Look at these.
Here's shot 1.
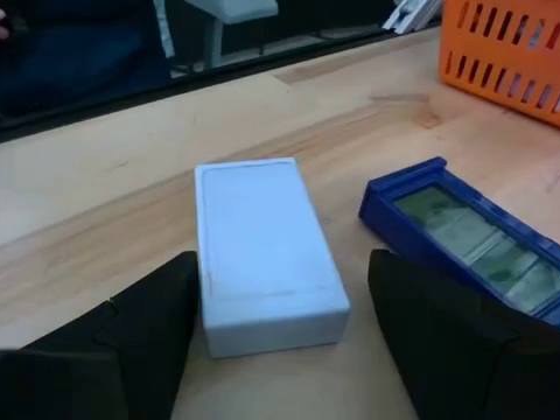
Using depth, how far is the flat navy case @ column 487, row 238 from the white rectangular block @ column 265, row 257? Roughly 0.064 m in a straight line.
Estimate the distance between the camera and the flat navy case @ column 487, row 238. Approximately 0.112 m.
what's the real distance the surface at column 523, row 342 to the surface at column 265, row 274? Straight line: 0.052 m.
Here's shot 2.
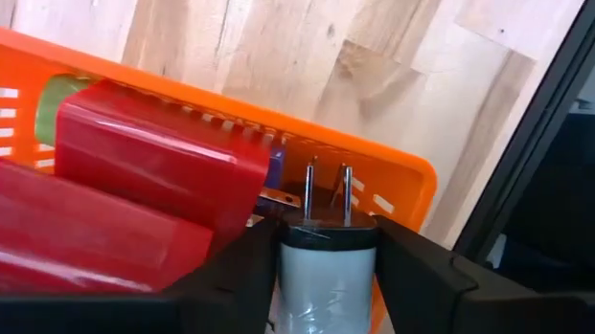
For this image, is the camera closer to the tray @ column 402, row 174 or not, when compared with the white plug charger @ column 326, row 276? no
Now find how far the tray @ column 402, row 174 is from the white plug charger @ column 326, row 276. I get 0.043 m.
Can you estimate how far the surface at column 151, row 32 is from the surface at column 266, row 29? I get 0.048 m.
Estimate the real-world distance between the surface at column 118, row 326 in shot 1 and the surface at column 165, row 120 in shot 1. About 0.131 m apart.
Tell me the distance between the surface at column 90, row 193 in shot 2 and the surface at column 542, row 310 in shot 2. Best guess: 0.092 m.
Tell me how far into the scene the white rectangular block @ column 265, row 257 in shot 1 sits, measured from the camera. Estimated at 0.097 m.
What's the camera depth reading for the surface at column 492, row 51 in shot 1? Looks like 0.190 m.
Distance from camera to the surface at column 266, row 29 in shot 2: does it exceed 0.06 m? yes
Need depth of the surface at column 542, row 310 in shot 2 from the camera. The surface at column 542, row 310 in shot 2 sits about 0.040 m away.
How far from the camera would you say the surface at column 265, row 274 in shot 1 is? It's 0.092 m away.
